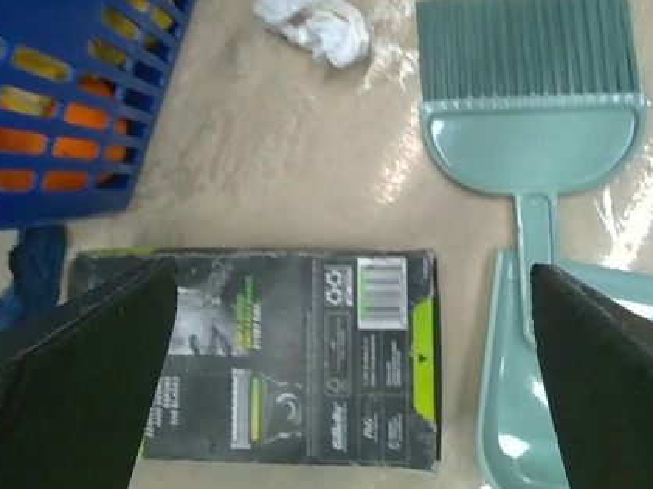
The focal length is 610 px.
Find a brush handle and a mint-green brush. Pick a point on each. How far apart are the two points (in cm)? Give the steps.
Brush handle: at (537, 221), depth ≈ 32.7 cm
Mint-green brush: at (534, 104), depth ≈ 33.3 cm
Difference across the image ≈ 6.4 cm
Depth difference = 33.3 − 32.7 = 0.6 cm
Total distance = √(difference across the image² + depth difference²) = √(6.4² + 0.6²) = 6.4 cm
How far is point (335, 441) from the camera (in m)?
0.272
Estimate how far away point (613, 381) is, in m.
0.095
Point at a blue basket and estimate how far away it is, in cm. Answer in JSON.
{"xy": [75, 14], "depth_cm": 24.9}
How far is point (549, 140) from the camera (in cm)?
33.2
